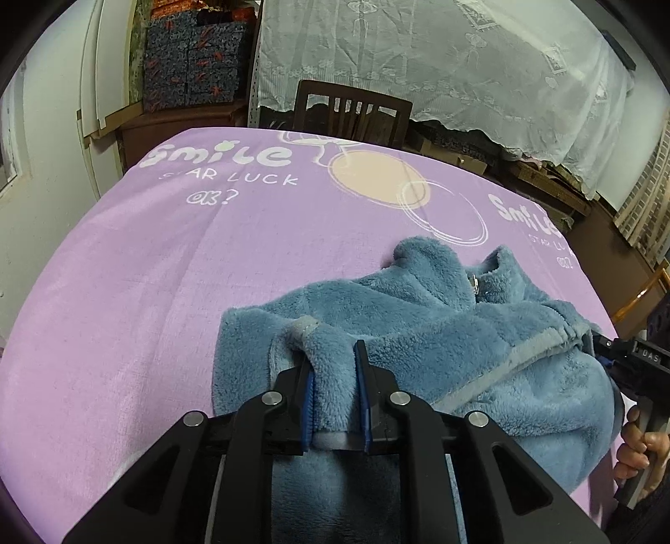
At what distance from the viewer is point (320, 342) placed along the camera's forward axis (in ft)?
0.346

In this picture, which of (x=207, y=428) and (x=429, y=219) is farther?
(x=429, y=219)

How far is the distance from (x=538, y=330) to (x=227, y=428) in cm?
15.5

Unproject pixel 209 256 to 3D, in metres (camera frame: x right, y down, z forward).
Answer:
(-0.106, -0.023, 0.196)

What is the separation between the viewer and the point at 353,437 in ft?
0.271

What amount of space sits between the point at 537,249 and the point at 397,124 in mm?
561

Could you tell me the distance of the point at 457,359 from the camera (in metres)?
0.104

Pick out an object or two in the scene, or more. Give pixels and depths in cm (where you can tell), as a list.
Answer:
- white lace cloth (440, 63)
- dark wooden chair (352, 111): 66.2 cm
- fluffy blue fleece jacket (402, 310): 16.3 cm
- purple blanket (168, 260): 18.4 cm

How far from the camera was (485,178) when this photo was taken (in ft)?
3.329

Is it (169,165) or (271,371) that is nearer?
(271,371)

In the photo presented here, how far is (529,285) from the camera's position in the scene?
0.212 metres

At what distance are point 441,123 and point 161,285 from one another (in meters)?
1.084

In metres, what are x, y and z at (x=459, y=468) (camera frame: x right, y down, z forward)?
(0.037, 0.055, 0.055)

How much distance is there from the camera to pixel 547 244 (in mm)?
384

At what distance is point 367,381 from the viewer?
0.288ft

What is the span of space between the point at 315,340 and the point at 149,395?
0.113 meters

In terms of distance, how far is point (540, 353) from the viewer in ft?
0.345

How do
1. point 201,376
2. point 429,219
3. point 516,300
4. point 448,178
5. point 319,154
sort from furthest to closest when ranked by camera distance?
point 448,178 > point 319,154 > point 429,219 > point 516,300 > point 201,376
